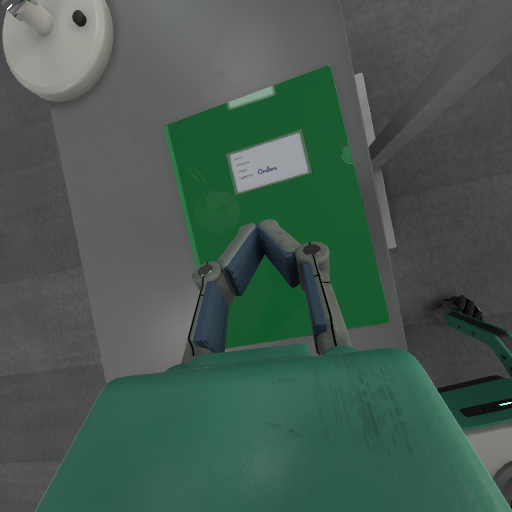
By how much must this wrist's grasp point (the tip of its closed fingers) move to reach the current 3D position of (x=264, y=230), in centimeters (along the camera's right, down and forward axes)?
(0.2, -0.7, -1.0)

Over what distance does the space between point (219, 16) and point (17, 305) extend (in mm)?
1593

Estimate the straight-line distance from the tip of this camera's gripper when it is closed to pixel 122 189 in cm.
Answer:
26.4

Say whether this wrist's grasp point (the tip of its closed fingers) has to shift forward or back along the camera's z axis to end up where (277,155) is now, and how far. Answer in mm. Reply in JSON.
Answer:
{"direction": "forward", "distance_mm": 120}

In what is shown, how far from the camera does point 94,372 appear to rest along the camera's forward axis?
1.01 metres

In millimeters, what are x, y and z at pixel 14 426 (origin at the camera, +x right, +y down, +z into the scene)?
(-1343, 948, 1110)

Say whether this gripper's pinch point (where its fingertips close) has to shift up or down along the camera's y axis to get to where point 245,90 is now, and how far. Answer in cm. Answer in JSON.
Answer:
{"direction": "up", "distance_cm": 20.2}

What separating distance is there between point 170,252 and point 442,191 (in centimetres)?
97.2

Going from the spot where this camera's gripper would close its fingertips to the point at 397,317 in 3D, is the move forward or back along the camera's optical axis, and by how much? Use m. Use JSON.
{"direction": "forward", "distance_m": 0.108}

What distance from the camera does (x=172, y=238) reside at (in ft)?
0.90

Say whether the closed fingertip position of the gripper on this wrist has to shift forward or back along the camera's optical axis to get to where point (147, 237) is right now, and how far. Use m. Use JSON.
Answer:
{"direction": "forward", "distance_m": 0.154}

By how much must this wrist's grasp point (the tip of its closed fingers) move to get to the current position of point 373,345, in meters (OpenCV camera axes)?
(0.138, 0.115, 0.113)

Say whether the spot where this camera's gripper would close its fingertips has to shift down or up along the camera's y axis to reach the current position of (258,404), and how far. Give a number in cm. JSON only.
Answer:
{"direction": "down", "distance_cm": 3.5}

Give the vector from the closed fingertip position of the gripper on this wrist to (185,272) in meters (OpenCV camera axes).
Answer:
(-0.100, 0.030, 0.147)

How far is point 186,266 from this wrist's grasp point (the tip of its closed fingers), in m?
0.18

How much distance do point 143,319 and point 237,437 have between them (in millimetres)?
304

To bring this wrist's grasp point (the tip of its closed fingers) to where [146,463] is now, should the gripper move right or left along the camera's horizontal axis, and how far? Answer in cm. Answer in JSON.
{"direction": "left", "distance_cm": 2.2}

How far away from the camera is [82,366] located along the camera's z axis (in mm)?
1025

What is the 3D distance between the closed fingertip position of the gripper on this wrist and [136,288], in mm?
243

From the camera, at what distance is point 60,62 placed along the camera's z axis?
0.885 feet
